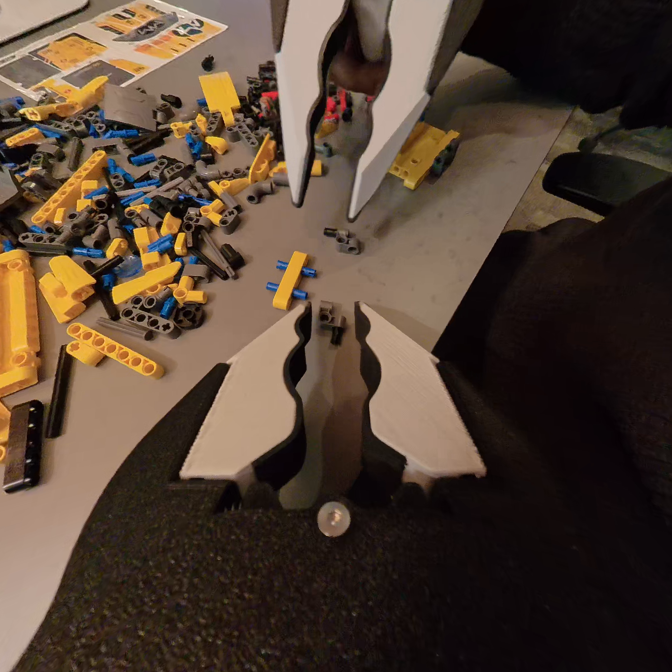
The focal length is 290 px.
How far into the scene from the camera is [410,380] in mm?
88

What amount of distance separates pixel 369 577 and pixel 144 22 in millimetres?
497

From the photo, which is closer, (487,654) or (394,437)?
(487,654)

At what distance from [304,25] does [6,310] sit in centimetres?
21.3

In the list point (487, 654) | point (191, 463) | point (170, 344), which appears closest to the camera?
point (487, 654)

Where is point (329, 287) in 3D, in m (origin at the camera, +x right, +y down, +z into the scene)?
(-0.003, -0.029, 0.173)

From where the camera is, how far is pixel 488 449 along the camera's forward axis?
0.223 ft

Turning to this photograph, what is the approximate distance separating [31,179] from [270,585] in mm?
276

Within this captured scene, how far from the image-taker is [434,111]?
0.25 metres

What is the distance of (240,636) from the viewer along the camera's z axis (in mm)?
40

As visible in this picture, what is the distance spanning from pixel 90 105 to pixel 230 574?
354mm

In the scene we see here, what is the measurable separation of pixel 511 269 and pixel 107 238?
1.044ft

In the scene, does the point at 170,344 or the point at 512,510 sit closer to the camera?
the point at 512,510

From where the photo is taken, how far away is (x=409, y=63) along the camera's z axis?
0.13 m

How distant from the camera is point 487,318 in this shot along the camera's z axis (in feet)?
0.76

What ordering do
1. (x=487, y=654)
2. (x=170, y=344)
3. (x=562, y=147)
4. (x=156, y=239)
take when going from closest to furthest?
(x=487, y=654)
(x=170, y=344)
(x=156, y=239)
(x=562, y=147)

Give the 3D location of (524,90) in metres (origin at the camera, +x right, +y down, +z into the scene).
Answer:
(0.173, -0.224, 0.262)

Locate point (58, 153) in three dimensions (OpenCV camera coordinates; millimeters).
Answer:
(-202, -133, 212)

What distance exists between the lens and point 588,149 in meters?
1.34

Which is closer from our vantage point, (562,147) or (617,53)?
(617,53)

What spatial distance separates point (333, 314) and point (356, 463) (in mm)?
79

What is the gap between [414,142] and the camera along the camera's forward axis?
0.22 m

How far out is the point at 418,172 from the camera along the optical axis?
0.20m
